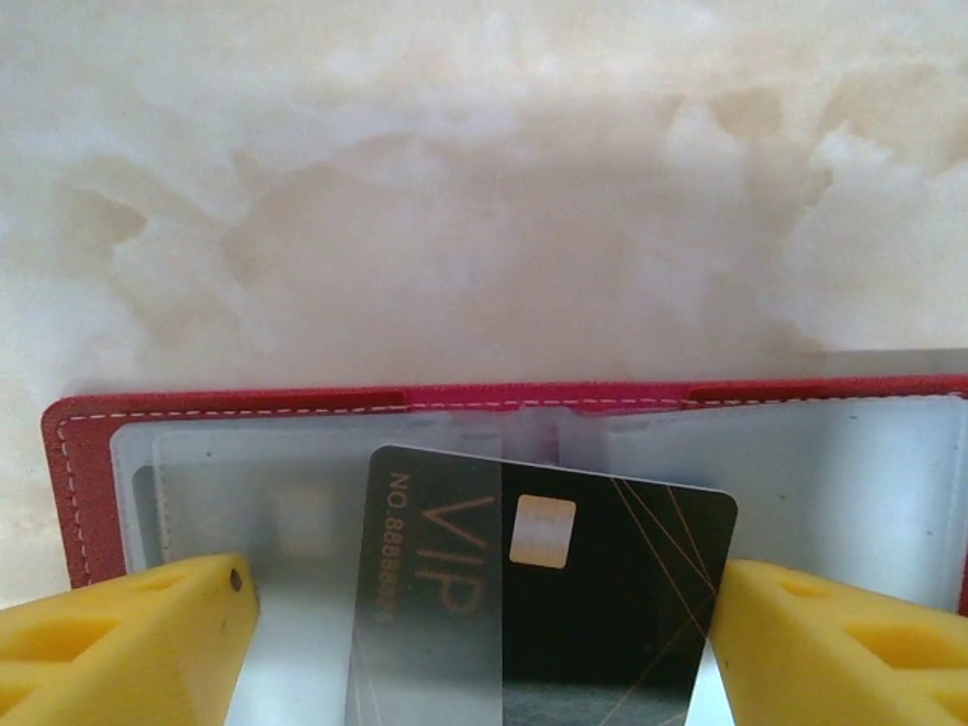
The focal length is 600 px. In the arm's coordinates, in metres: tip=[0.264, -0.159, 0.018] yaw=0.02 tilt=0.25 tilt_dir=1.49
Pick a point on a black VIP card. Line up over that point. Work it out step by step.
Black VIP card: pixel (605, 607)
Going straight down, the gripper lands at: (479, 585)
Offset right in the image ≈ 0.019 m
Offset up in the image ≈ 0.000 m
Image right, in the arm's axes = (cos(yaw), sin(yaw)) = (cos(0.02), sin(0.02)) = (1.000, 0.020)
Image up, in the arm's axes = (-sin(yaw), cos(yaw)) = (-0.020, 1.000)
Move = offset right * image right + offset up * image up = 0.019 * (1.000, 0.020) + 0.000 * (-0.020, 1.000) = (0.019, 0.000) m
New position = tip + move = (0.264, -0.159) + (0.019, 0.000) = (0.283, -0.159) m
Distance to move = sqrt(0.019^2 + 0.000^2) = 0.019 m
Lined up to begin with (within 0.02 m)? 0.019 < 0.02, so yes
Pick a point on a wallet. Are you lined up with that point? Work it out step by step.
Wallet: pixel (229, 410)
Going straight down, the gripper lands at: (479, 585)
Offset right in the image ≈ -0.039 m
Offset up in the image ≈ 0.026 m
Image right, in the arm's axes = (cos(yaw), sin(yaw)) = (cos(0.02), sin(0.02)) = (1.000, 0.020)
Image up, in the arm's axes = (-sin(yaw), cos(yaw)) = (-0.020, 1.000)
Move = offset right * image right + offset up * image up = -0.039 * (1.000, 0.020) + 0.026 * (-0.020, 1.000) = (-0.040, 0.025) m
New position = tip + move = (0.264, -0.159) + (-0.040, 0.025) = (0.224, -0.134) m
Distance to move = sqrt((-0.040)^2 + 0.025^2) = 0.047 m
Lined up (within 0.02 m)? 0.047 >= 0.02, so no
